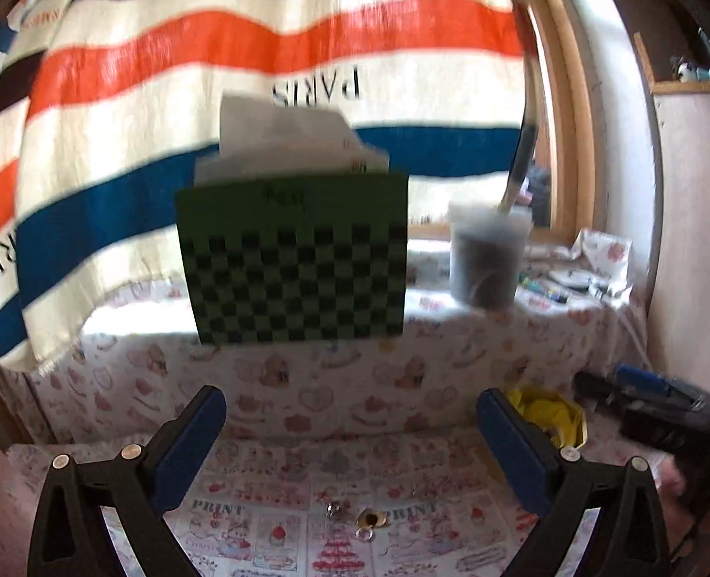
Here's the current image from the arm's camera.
(1) Estimate depth: the spot at (273, 406). (Unit: inches) Tell me briefly.
Solution: The spot at (273, 406) sits about 10.9 inches away.
(2) Please determine whether the spot at (602, 281) is closer to the camera than the spot at (296, 147).
Solution: No.
(3) Can you tell how far the spot at (279, 388) is from the camera? (Unit: inches) Tell me briefly.
Solution: Maybe 10.6 inches.
(4) Report the depth value at the spot at (474, 353). (Unit: inches) Tell me briefly.
Solution: 11.0 inches or so.
(5) I want to know how far the spot at (321, 366) is from the camera. (Unit: inches) Tell me briefly.
Solution: It's 10.5 inches away.
